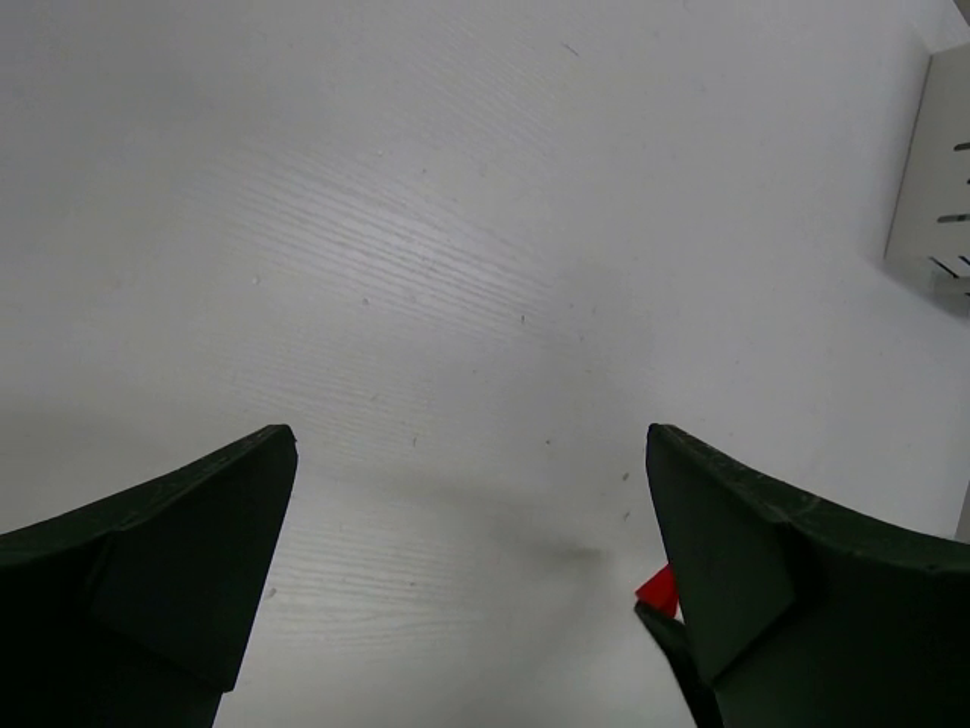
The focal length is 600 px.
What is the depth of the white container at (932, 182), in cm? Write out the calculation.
Actual size ≈ 20.0 cm
Edges: (926, 72), (926, 293)
Size in the image = 293 - 72 = 221 px
Distance = focal length · actual size / size in the image = 600 · 20.0 / 221 = 54.3 cm
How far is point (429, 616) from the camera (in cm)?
31.7
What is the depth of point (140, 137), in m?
0.22
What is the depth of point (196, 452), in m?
0.24
